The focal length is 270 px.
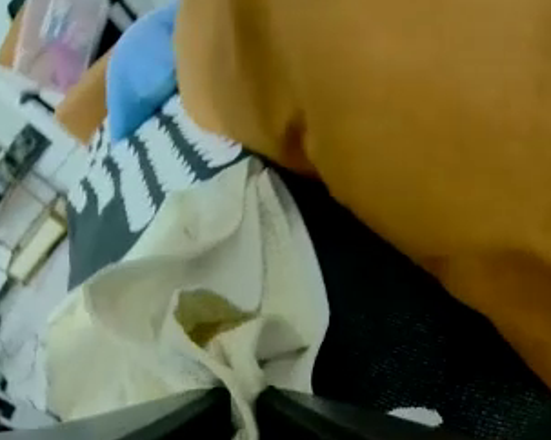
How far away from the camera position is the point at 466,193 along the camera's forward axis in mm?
82

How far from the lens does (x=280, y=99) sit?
0.500 feet

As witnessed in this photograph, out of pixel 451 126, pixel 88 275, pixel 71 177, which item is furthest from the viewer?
pixel 71 177

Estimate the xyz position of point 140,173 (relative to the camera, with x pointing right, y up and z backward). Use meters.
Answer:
(-0.203, 0.075, -0.389)

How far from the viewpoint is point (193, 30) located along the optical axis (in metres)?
0.22

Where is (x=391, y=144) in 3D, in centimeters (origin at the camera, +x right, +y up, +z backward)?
(4.3, 2.9, -10.0)

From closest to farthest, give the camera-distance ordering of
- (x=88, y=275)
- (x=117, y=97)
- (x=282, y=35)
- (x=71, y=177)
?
1. (x=282, y=35)
2. (x=88, y=275)
3. (x=117, y=97)
4. (x=71, y=177)

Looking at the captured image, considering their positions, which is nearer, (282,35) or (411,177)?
(411,177)

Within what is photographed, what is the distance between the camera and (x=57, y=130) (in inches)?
52.90

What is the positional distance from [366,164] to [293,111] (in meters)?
0.06

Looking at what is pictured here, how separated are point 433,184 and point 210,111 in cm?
24.0

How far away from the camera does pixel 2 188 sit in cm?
132.0

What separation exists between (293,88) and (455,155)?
3.43 inches

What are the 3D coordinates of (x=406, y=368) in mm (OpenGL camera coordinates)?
(67, -71, -119)

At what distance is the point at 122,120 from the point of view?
19.16 inches

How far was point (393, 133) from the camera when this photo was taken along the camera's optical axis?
0.10 metres

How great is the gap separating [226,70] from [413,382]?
0.747ft

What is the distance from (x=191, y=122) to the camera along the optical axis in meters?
0.39

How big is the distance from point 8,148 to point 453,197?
7.039ft

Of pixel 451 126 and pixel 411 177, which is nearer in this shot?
pixel 451 126

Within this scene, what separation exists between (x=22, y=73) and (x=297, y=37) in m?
1.29

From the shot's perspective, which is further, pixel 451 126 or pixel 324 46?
pixel 324 46

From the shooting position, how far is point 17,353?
3.498ft
